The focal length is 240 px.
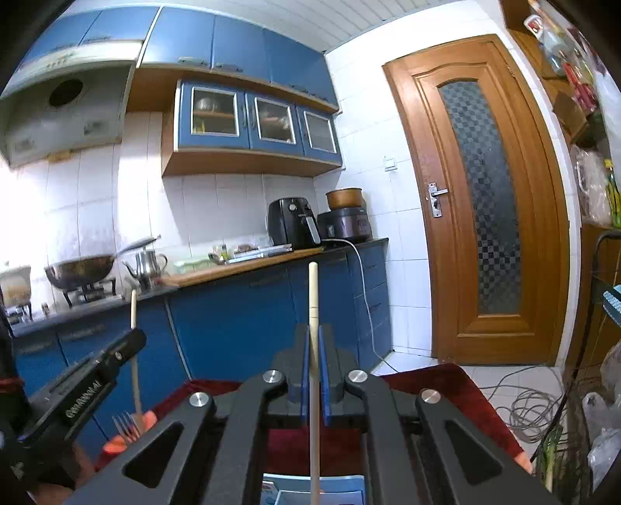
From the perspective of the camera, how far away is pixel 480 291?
40.13 inches

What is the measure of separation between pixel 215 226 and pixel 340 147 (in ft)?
3.250

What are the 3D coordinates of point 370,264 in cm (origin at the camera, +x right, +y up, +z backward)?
(33.4, 2.8, -132.0)

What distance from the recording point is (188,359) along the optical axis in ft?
2.039

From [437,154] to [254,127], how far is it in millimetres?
945

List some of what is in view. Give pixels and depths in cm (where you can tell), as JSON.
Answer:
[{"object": "metal fork", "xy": [125, 425]}, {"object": "red cloth", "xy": [446, 385], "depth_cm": 30.6}]

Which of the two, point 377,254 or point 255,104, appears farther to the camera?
point 377,254

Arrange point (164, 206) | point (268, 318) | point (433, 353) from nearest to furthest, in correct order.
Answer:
1. point (268, 318)
2. point (164, 206)
3. point (433, 353)

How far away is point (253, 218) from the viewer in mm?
1363

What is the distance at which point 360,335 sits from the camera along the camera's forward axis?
125.2 cm

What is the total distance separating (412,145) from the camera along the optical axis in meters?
1.093

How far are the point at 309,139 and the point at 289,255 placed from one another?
837mm

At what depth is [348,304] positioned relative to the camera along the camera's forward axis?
3.835 feet

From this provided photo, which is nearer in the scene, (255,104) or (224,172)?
(255,104)

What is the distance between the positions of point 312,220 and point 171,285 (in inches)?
29.92

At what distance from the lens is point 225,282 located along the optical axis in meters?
0.726

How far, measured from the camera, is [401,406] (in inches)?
2.67

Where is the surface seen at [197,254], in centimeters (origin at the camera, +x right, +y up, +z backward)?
(-58.6, 8.0, -112.6)
